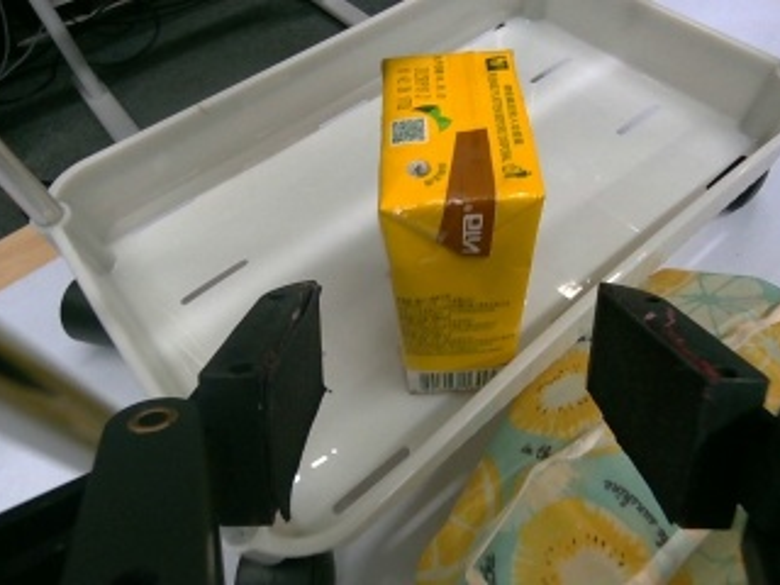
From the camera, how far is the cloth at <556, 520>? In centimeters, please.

17.2 cm

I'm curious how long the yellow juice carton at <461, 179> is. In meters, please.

0.116 m

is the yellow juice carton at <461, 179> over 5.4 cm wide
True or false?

false

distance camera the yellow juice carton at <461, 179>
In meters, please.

0.129 m

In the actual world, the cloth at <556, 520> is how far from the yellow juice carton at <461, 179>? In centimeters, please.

11.6 cm

